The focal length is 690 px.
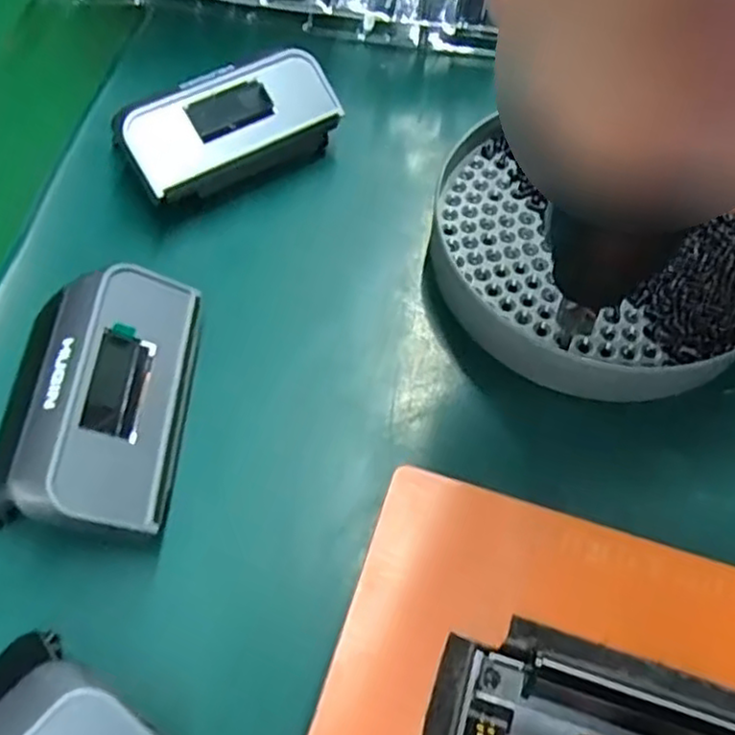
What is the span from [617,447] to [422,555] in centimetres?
7.5

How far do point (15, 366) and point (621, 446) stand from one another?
17.9cm

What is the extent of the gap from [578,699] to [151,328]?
0.145 metres

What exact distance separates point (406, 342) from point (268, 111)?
0.317 ft

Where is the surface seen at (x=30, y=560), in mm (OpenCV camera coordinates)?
(-90, 51, 185)

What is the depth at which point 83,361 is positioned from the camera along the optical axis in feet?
0.599

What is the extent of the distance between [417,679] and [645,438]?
102 mm

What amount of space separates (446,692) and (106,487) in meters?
0.094

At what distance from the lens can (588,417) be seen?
0.702 ft

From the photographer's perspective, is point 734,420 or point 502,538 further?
point 734,420

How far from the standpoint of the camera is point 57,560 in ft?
0.609

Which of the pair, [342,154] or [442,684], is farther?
[342,154]

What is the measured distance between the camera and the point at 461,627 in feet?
0.539

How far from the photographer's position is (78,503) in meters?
0.167

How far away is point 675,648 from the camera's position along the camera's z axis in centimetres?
16.3

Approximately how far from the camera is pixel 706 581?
171 mm

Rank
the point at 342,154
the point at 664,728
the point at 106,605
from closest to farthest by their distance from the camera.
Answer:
1. the point at 664,728
2. the point at 106,605
3. the point at 342,154

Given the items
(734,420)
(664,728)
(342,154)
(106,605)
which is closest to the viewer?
(664,728)

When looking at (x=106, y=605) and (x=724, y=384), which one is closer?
(x=106, y=605)

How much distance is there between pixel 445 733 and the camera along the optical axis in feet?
0.501

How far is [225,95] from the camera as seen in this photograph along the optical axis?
0.789 feet

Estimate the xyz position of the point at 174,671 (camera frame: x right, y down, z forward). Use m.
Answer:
(-0.049, 0.077, 0.177)

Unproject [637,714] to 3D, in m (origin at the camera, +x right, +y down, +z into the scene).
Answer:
(0.061, 0.079, 0.158)
